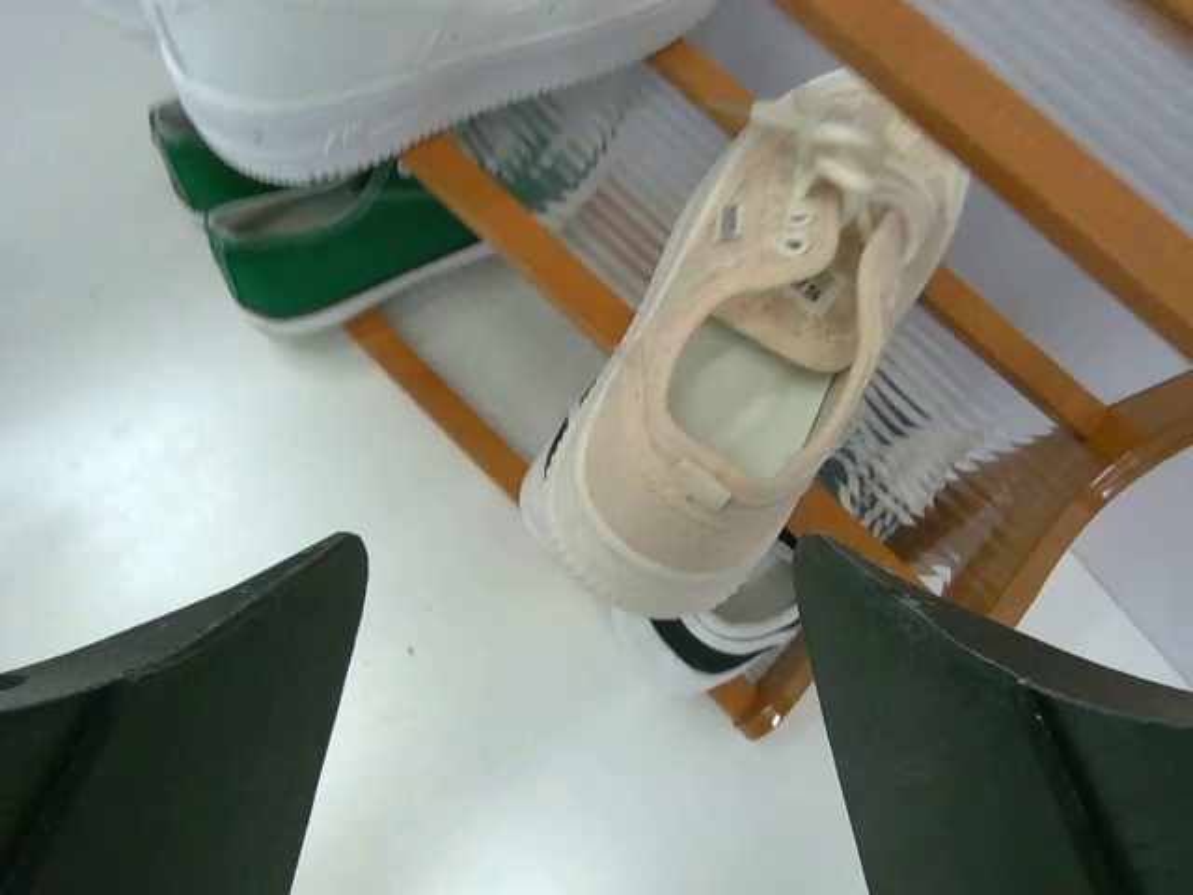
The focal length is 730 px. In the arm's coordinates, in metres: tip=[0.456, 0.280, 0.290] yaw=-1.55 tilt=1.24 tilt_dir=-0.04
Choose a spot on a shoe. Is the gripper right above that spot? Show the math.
Shoe: pixel (813, 234)
Spot straight below the gripper: (489, 660)
Error right in the picture ≈ 0.077 m
Error up in the picture ≈ 0.107 m
Picture right, in the arm's axes = (cos(yaw), sin(yaw)) = (cos(-1.55), sin(-1.55)) = (0.021, -1.000)
Picture up, in the arm's axes = (-sin(yaw), cos(yaw)) = (1.000, 0.021)
Move = error right * picture right + error up * picture up = 0.077 * (0.021, -1.000) + 0.107 * (1.000, 0.021) = (0.109, -0.075) m
Target = tip + move = (0.456, 0.280) + (0.109, -0.075) = (0.565, 0.205) m
Distance to move = sqrt(0.109^2 + (-0.075)^2) = 0.132 m
Lined up (within 0.02 m)? 0.132 >= 0.02, so no
